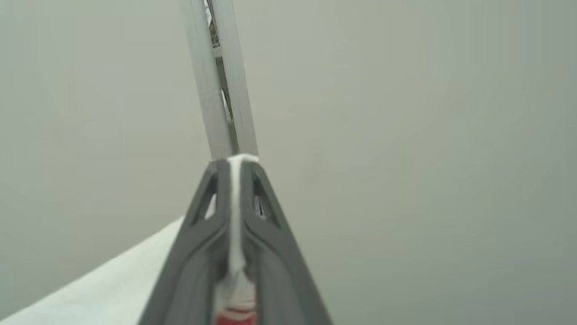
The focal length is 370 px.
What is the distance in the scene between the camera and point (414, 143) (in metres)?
0.595

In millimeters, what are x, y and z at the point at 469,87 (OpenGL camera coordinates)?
(249, 106, -568)

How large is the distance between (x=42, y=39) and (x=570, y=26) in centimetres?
81.1

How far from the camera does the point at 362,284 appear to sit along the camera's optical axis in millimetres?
653

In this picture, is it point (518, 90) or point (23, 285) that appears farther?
point (23, 285)

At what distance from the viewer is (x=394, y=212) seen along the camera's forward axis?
622mm

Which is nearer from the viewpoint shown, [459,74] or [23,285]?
[459,74]

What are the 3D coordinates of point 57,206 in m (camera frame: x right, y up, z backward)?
(-0.456, -0.089, -0.681)

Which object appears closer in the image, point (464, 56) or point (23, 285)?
point (464, 56)

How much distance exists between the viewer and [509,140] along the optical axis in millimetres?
579

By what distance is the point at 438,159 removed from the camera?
59.6 cm

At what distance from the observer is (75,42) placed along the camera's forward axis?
0.599 metres

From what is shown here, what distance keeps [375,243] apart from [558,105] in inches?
12.33

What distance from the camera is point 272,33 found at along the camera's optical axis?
1.897ft

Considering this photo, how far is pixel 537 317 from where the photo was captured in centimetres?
62.4

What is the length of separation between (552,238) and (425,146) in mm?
217

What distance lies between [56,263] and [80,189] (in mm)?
180

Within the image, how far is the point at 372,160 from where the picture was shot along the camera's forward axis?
608 mm

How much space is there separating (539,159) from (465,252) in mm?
168

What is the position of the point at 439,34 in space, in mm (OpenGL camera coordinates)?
(207, 179, -556)

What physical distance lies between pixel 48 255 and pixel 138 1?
54.1 centimetres
